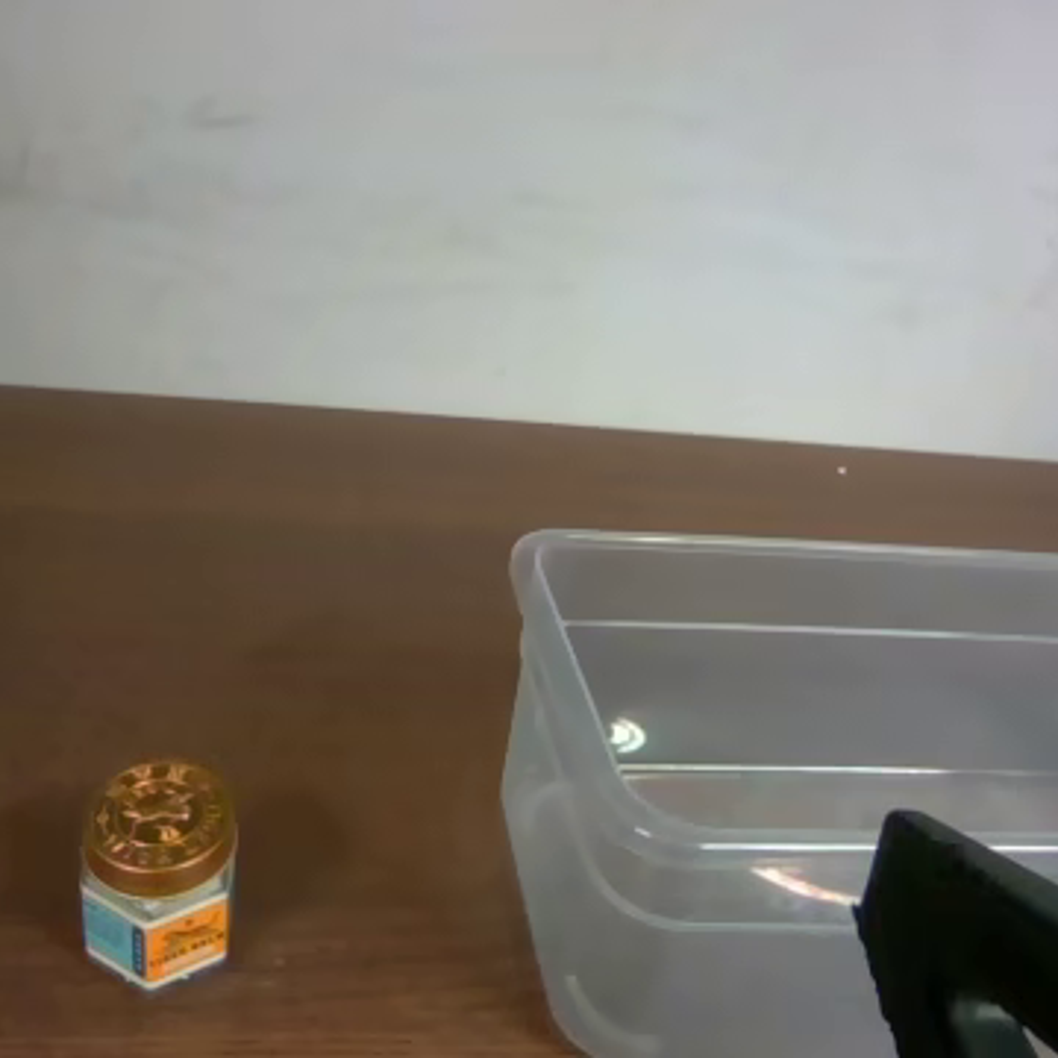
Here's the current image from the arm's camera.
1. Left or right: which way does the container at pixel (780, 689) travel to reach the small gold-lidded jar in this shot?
left
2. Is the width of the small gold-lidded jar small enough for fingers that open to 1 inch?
no
